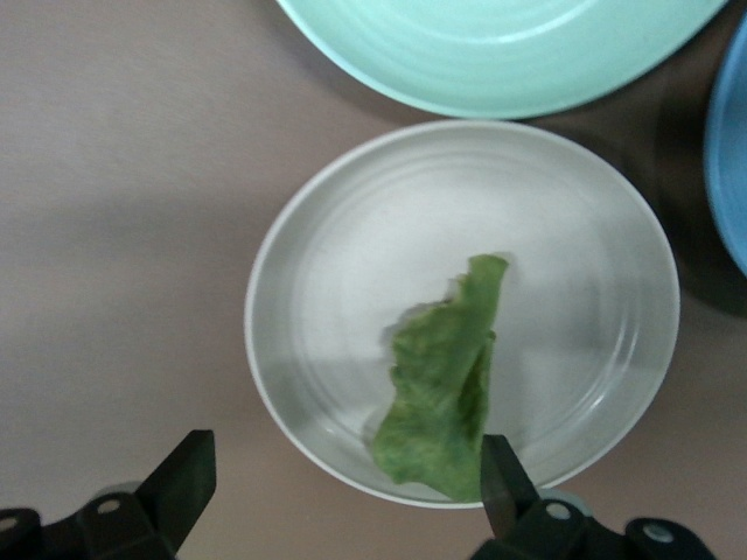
> Before approaching the green plate at (503, 47), how far must I move horizontally and vertically to be lined up, in cm? Spell it out.
right by six centimetres / up by sixteen centimetres
> you need to point at the lettuce at (444, 385) - up or down in your camera picture?
up
> How far in front of the end effector tip, along its axis, is the green plate at (503, 47), in cm? Spell it out.
three centimetres
> Need the left-right offset of the lettuce at (444, 385) wrt the fingertips. Measure in cm. Spell it out.
right by four centimetres
